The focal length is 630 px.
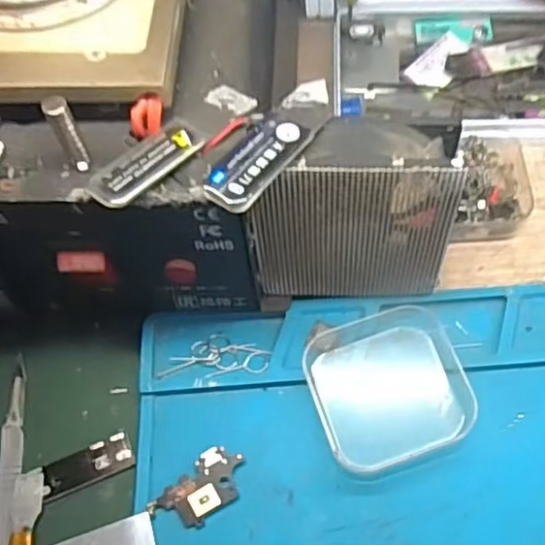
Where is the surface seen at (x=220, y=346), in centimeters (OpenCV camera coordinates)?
(-2.3, 3.5, 29.1)

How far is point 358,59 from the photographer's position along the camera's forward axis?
38.8 centimetres

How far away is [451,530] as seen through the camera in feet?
0.77

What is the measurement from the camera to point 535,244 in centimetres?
31.3

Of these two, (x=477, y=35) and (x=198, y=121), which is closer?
(x=198, y=121)

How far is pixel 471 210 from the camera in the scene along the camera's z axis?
0.31 metres

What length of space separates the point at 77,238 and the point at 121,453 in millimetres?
91

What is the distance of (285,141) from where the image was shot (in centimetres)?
23.3

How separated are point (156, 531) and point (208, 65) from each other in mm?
185

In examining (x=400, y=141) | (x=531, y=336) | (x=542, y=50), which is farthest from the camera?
(x=542, y=50)

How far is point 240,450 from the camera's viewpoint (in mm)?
261

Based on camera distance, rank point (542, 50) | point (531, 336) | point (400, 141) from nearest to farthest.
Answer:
point (400, 141) < point (531, 336) < point (542, 50)

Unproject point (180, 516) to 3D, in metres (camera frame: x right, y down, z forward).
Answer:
(-0.037, 0.099, 0.249)

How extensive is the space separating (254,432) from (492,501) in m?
0.10

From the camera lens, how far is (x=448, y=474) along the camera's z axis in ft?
0.81

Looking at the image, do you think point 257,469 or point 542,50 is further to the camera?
point 542,50

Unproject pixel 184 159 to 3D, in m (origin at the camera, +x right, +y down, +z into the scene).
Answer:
(-0.030, -0.039, 0.238)

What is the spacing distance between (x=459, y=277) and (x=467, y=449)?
91 mm

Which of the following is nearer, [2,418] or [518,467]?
[518,467]

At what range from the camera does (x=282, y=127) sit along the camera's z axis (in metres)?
0.24

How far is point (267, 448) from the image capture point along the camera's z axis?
26.3cm

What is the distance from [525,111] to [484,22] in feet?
0.23

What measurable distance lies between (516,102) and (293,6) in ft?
0.49
